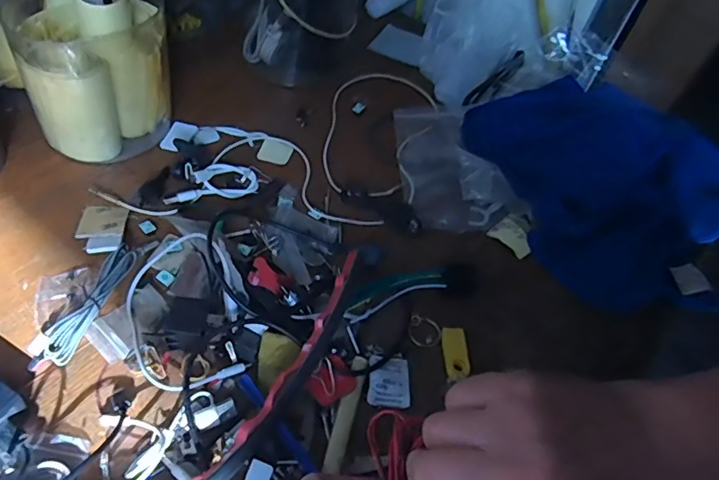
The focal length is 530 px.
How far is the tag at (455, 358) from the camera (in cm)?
39.2
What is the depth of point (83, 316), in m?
0.386
